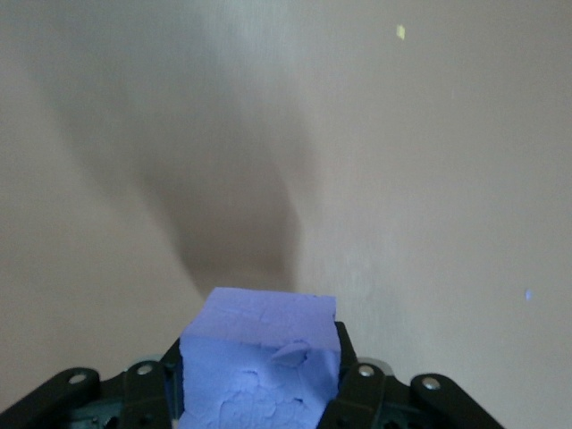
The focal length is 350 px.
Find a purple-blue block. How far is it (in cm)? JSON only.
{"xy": [261, 350], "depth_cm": 12.1}
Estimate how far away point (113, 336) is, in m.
0.241
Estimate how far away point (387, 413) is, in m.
0.104
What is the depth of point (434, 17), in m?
0.202
